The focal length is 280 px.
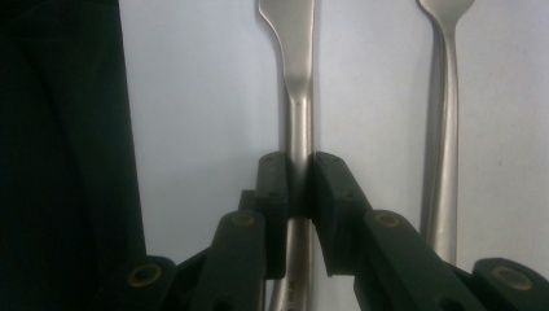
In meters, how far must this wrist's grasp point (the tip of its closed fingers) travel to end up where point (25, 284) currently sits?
0.12

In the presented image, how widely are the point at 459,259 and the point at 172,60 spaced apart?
0.452 feet

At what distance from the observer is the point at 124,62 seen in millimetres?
109

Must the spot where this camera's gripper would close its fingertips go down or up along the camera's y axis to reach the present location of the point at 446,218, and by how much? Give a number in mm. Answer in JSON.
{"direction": "down", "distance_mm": 18}

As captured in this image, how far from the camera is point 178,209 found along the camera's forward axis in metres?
0.11

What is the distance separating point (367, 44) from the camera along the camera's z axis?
108 millimetres

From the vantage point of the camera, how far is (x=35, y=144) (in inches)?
4.38

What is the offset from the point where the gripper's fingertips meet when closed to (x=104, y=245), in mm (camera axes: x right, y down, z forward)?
(-77, 30, 0)

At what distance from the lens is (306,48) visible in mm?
107

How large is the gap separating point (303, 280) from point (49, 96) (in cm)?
12.0

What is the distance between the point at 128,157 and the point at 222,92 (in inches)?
1.77

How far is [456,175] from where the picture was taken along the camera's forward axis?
110 mm

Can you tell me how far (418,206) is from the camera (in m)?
0.11

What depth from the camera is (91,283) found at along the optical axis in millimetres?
114

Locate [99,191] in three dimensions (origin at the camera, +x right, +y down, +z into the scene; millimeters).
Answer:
(-70, 14, 111)

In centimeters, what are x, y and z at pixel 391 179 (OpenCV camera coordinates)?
(4.6, 0.9, 11.0)

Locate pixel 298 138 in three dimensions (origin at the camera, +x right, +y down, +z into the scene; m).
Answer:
(0.009, -0.006, 0.100)

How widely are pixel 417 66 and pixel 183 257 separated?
0.389 ft

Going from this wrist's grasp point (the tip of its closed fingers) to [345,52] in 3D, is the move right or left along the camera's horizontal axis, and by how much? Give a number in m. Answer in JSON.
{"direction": "right", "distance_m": 0.019}

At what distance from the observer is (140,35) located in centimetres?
10.8

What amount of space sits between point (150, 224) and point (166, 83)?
0.06 m

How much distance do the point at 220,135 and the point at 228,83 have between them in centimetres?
2.0
